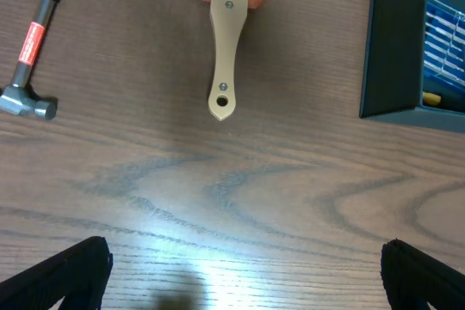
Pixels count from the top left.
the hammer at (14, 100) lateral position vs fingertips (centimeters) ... left: 19.1
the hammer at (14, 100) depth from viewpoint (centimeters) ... 22.7
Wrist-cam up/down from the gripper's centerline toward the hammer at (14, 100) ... up
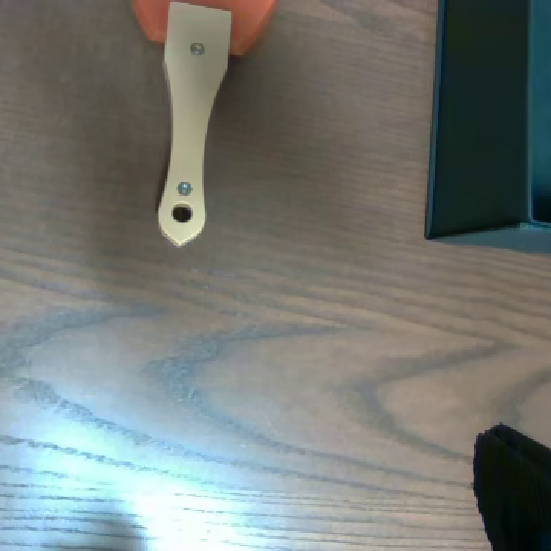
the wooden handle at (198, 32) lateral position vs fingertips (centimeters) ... left: 2.0
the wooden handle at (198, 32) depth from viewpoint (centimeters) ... 26.4
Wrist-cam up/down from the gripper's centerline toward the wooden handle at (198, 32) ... up
